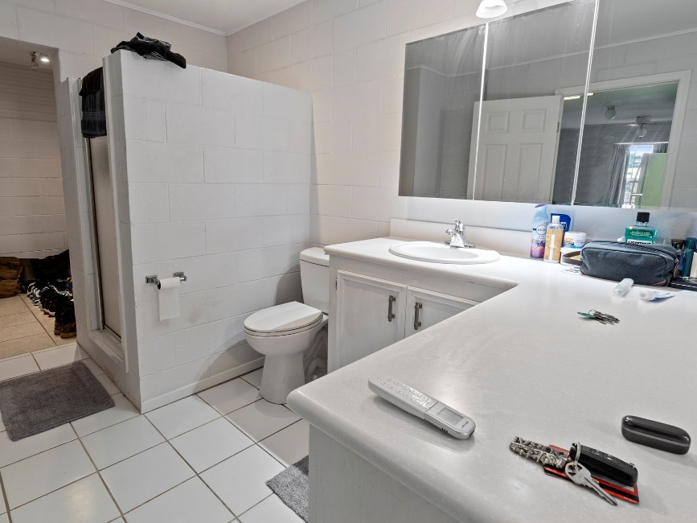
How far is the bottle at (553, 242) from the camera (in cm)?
162.5
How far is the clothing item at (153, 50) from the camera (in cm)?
194.0
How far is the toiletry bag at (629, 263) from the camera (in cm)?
137.3
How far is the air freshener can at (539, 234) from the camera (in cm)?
166.2
